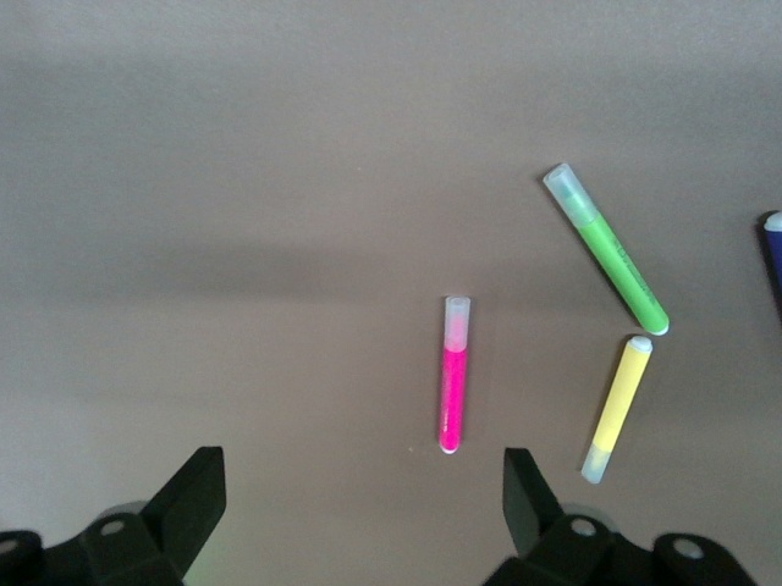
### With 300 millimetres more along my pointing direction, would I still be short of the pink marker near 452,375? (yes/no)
No.

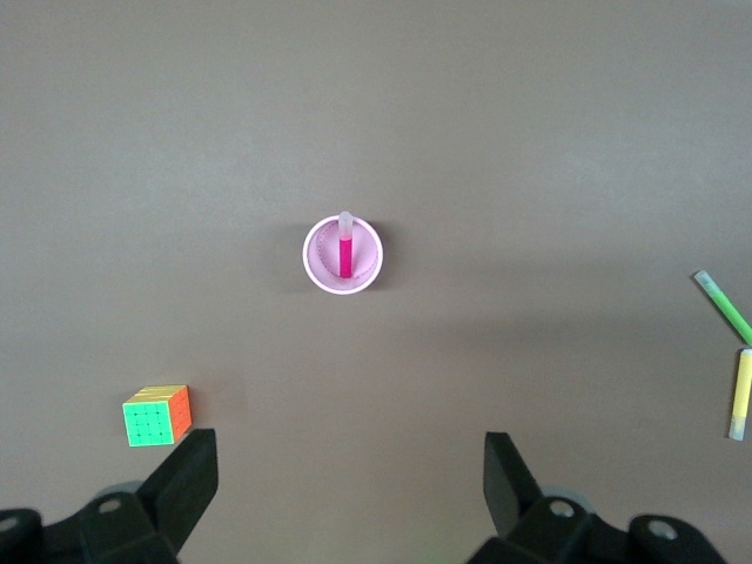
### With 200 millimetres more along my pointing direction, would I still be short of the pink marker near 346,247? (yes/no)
Yes.

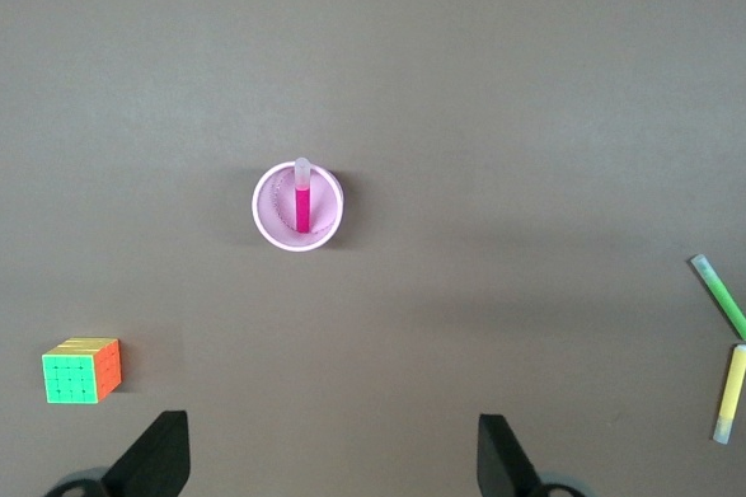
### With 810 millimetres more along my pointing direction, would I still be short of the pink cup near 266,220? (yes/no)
No.

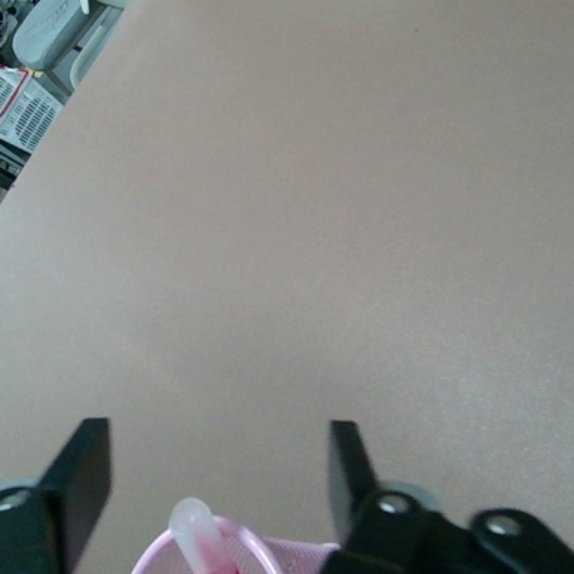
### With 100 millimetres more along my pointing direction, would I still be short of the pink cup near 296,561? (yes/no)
No.

